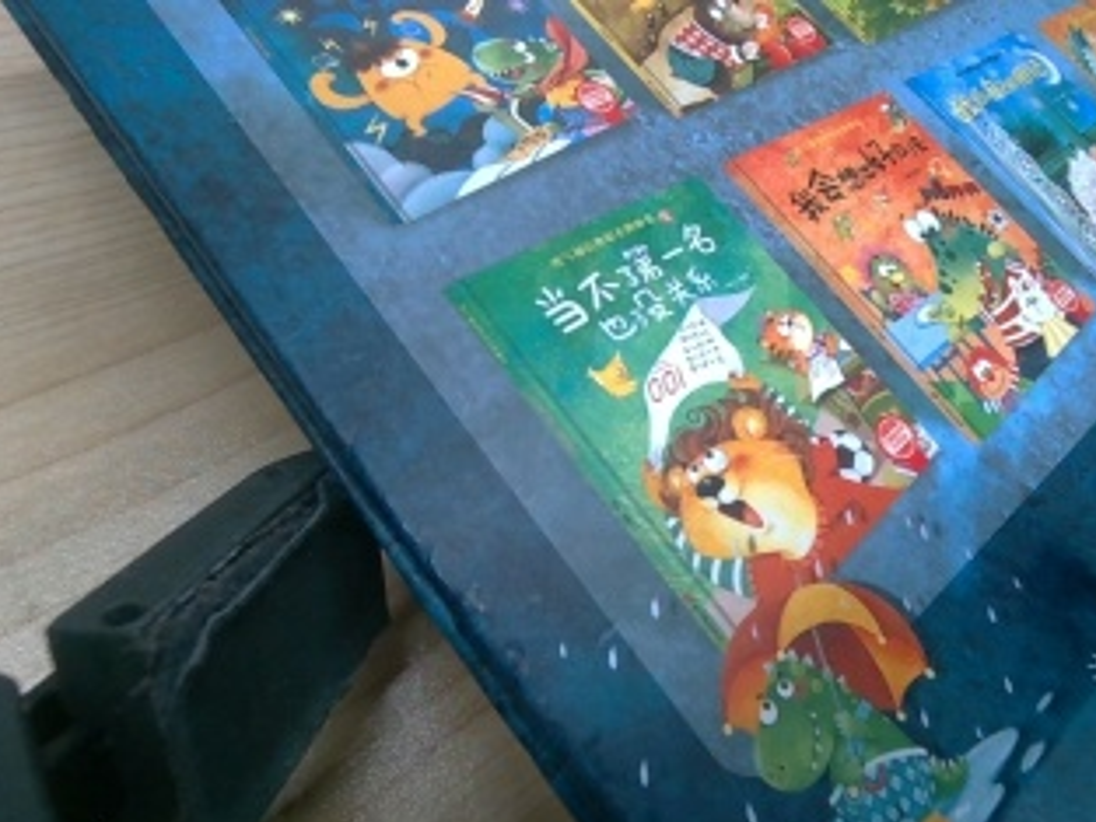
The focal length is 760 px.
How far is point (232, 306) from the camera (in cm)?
7.7
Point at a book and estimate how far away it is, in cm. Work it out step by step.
Position in the image: (926, 257)
Edge pixels: (797, 130), (1042, 374)
Apparent size = sqrt((1042 - 797)**2 + (374 - 130)**2) = 346 px
Real size ~ 5.1 cm
Depth = focal length * real size / apparent size = 760 * 5.1 / 346 = 11.2 cm
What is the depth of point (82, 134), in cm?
13.0
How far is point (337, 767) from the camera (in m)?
0.10
